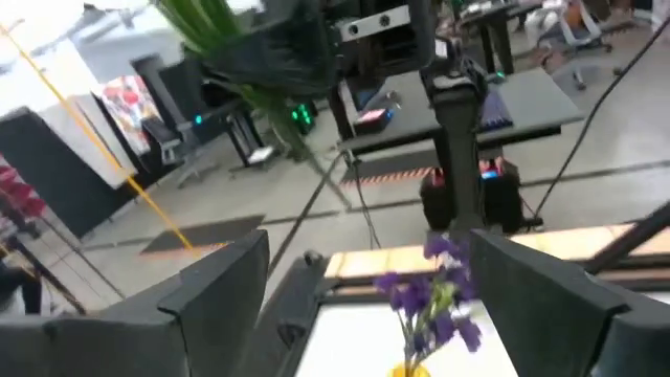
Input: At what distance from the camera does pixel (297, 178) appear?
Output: roughly 405.2 centimeters
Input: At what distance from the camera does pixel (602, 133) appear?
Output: roughly 263.4 centimeters
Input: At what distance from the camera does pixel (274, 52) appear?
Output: roughly 20.2 centimeters
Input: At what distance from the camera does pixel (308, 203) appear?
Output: roughly 338.3 centimeters
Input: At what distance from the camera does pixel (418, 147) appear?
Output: roughly 357.6 centimeters
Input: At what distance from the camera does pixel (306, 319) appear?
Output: roughly 74.4 centimeters
